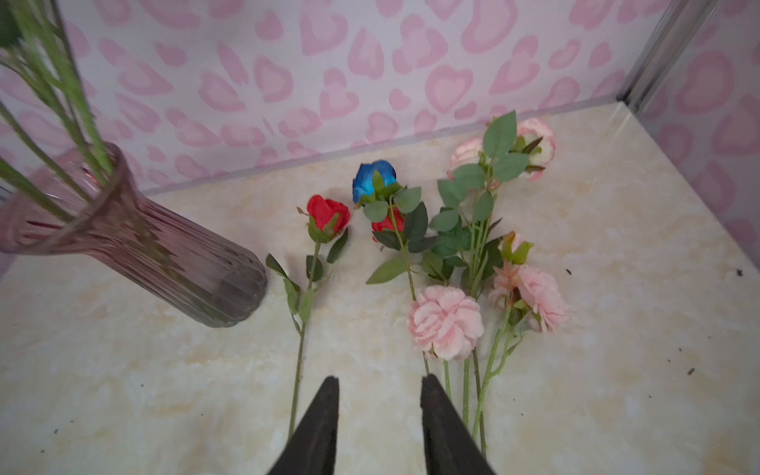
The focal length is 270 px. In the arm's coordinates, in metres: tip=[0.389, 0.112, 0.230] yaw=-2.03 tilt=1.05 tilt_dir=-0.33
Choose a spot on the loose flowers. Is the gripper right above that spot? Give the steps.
Loose flowers: pixel (456, 241)
Where the gripper would land: (419, 408)
Error right in the image ≈ 0.064 m
Error up in the image ≈ 0.173 m
Image right, in the arm's axes = (cos(yaw), sin(yaw)) = (cos(-2.03), sin(-2.03)) = (-0.443, -0.896)
Image up, in the arm's axes = (-sin(yaw), cos(yaw)) = (0.896, -0.443)
Move = error right * image right + error up * image up = 0.064 * (-0.443, -0.896) + 0.173 * (0.896, -0.443) = (0.127, -0.134) m
Goal = tip + move = (0.389, 0.112) + (0.127, -0.134) = (0.516, -0.022) m
Distance to move = sqrt(0.127^2 + (-0.134)^2) = 0.185 m
Lined up (within 0.02 m)? 0.185 >= 0.02, so no
